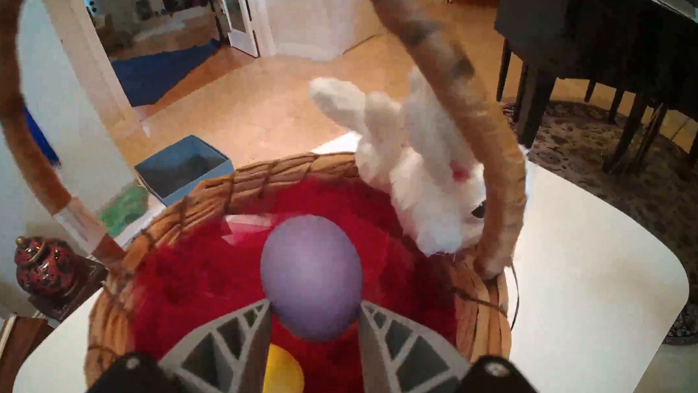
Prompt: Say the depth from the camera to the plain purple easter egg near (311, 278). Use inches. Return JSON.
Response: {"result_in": 4.6}

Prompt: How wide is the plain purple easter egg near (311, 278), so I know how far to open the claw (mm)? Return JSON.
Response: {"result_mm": 41}

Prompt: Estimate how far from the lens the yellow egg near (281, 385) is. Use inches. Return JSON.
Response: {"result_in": 5.1}

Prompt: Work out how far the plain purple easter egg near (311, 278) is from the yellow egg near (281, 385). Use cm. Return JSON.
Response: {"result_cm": 5.2}

